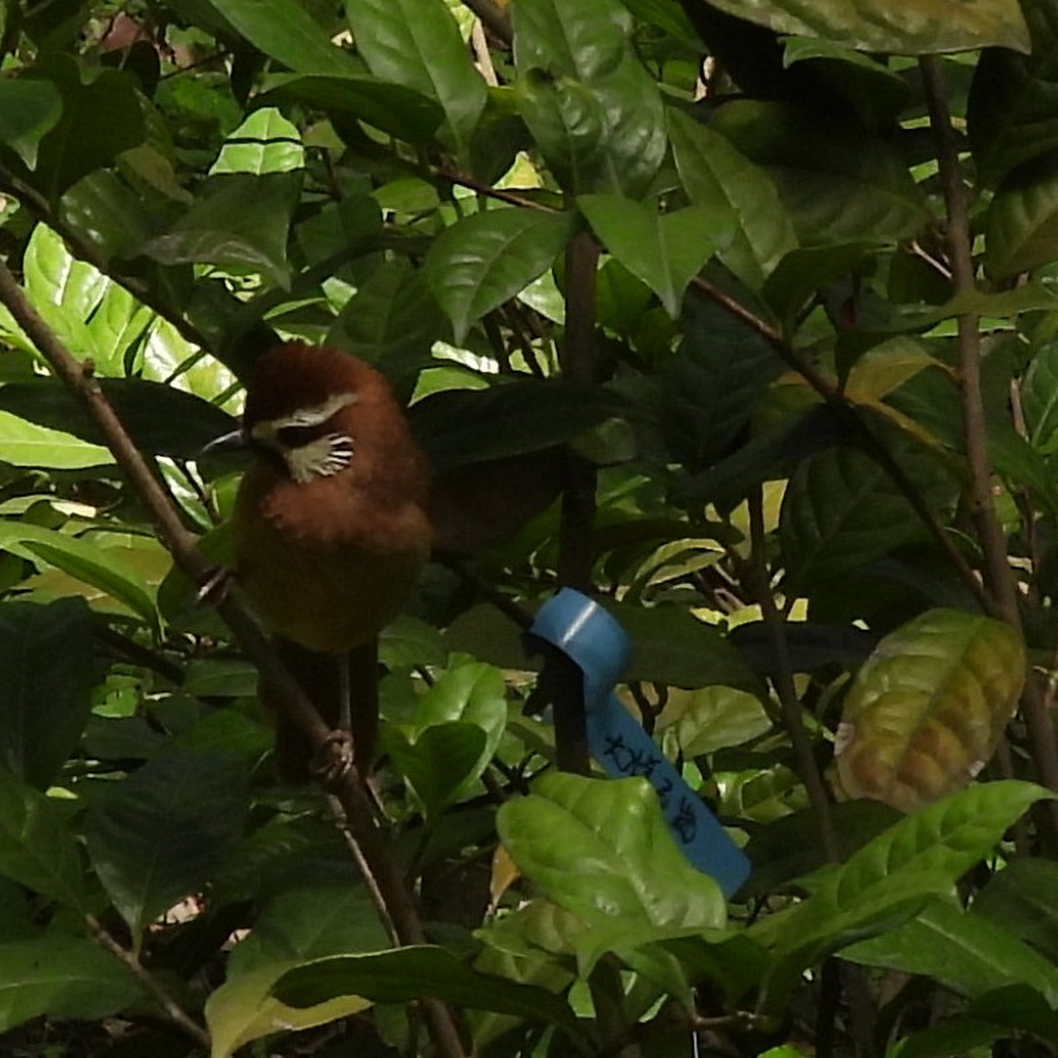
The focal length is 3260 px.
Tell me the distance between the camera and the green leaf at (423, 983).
1.2 meters

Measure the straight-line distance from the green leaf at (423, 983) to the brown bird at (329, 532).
0.4 meters

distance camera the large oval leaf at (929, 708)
1.3 meters

